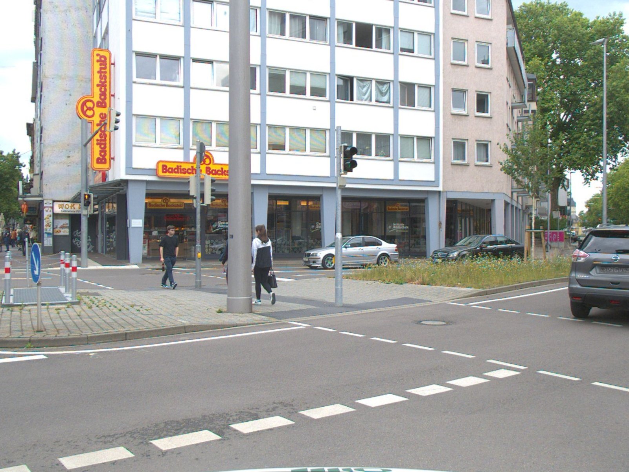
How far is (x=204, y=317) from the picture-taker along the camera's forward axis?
11.5 meters

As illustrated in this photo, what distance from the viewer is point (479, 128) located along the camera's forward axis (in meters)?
38.0

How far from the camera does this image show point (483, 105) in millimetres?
40798

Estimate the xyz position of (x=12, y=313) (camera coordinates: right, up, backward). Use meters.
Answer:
(-5.66, -1.38, -11.84)

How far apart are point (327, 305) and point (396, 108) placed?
23384 millimetres

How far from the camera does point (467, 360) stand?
7959mm

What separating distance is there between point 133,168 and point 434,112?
17104 mm

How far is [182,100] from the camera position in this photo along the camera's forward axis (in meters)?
30.3

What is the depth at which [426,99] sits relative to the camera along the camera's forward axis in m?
36.2

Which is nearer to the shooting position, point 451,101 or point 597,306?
point 597,306

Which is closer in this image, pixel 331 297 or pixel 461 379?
pixel 461 379

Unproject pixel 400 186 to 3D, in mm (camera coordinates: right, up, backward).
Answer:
(4768, 2609, -35270)

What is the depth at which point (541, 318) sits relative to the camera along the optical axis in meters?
11.7

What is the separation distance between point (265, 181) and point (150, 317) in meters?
21.2

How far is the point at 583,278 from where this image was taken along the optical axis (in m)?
11.0

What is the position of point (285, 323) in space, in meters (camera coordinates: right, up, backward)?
(-0.50, -1.46, -11.11)

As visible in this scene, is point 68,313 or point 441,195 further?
point 441,195

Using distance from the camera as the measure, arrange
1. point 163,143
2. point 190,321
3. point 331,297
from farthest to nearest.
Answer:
point 163,143 > point 331,297 > point 190,321

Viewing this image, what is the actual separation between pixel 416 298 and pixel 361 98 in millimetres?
21348

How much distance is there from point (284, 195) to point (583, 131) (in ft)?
160

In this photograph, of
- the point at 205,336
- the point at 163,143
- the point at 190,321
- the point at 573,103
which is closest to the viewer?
the point at 205,336

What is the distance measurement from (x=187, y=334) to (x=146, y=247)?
25.6 metres

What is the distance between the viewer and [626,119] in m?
69.1
